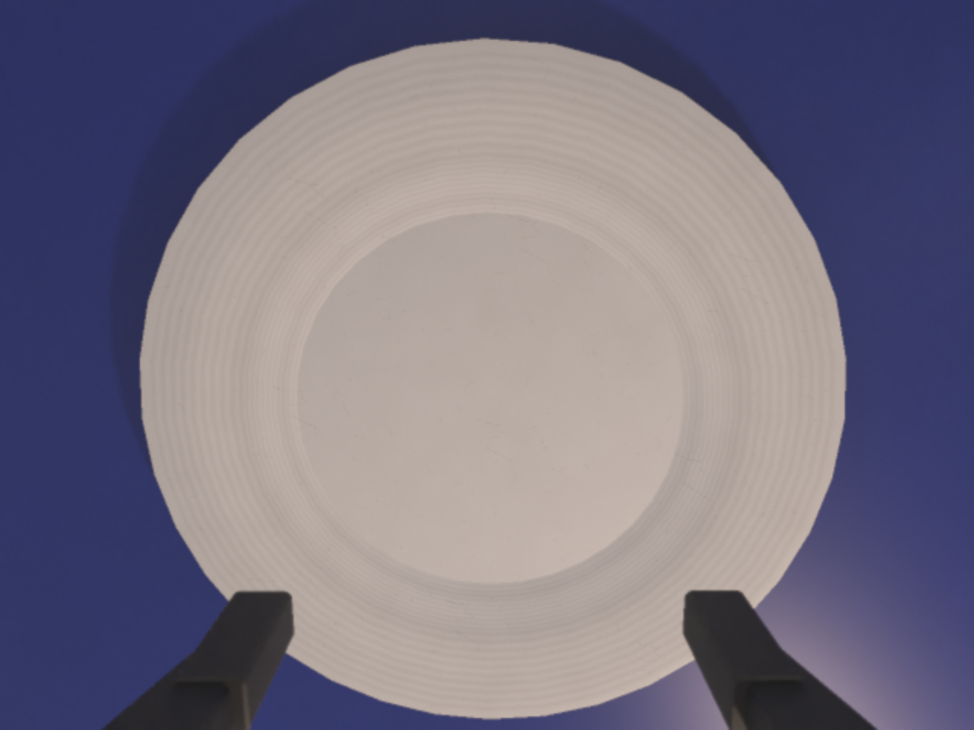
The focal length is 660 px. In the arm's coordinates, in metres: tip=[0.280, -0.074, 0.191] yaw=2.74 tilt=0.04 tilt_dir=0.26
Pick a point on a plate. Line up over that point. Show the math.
Plate: at (492, 374)
Where the gripper would land: (498, 416)
Gap right in the picture ≈ -0.002 m
Gap up in the picture ≈ 0.015 m
Picture right, in the arm's axes = (cos(yaw), sin(yaw)) = (cos(2.74), sin(2.74)) = (-0.920, 0.391)
Picture up, in the arm's axes = (-sin(yaw), cos(yaw)) = (-0.391, -0.920)
Move = gap right · picture right + gap up · picture up = -0.002 · (-0.920, 0.391) + 0.015 · (-0.391, -0.920) = (-0.004, -0.015) m
Target = tip + move = (0.280, -0.074) + (-0.004, -0.015) = (0.276, -0.089) m
Length of the move = √((-0.004)² + (-0.015)²) = 0.016 m
Lined up already (within 0.02 m)? 0.016 < 0.02, so yes
